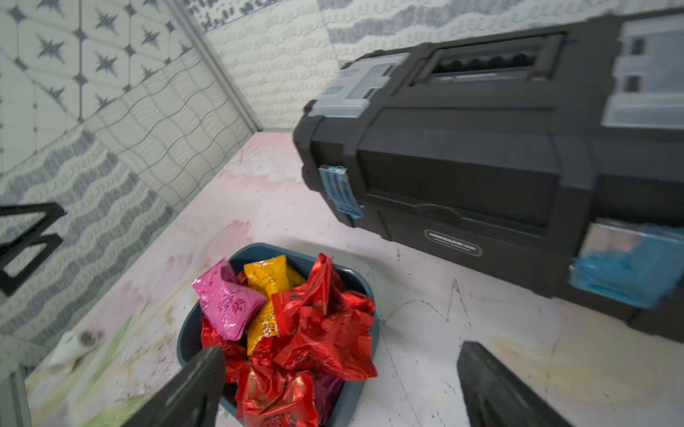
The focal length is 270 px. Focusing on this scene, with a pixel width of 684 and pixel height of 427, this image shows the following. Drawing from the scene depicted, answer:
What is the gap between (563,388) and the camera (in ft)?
0.782

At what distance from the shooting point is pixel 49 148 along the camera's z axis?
50.6cm

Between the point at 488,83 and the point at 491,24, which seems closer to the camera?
the point at 488,83

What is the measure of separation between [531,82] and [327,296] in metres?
0.248

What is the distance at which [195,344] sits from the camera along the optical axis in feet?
1.142

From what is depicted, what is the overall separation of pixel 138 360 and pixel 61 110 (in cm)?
47.3

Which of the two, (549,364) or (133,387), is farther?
(133,387)

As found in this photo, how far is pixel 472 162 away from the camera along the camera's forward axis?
0.208m

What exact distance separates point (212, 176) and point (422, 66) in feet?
2.239

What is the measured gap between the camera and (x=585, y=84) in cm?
19.2

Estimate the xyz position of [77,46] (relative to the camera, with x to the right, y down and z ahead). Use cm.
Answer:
(-52.5, -30.8, 51.0)

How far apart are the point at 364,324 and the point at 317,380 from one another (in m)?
0.061

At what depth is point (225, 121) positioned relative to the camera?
2.583ft

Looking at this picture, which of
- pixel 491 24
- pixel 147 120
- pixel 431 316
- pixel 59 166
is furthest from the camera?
pixel 147 120

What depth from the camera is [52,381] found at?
1.521 ft

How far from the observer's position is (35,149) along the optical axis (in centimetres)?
49.1

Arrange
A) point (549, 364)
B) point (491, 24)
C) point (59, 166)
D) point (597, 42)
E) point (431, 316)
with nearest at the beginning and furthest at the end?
point (597, 42)
point (549, 364)
point (431, 316)
point (491, 24)
point (59, 166)

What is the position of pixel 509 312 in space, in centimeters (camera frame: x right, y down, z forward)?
(17.7, 9.8, 28.7)

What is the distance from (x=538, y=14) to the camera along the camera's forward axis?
0.347 metres

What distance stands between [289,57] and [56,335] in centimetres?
75.4

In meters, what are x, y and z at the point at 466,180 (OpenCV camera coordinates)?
(0.103, -0.026, 0.222)

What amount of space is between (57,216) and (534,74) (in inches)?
20.22

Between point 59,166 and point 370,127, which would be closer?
point 370,127
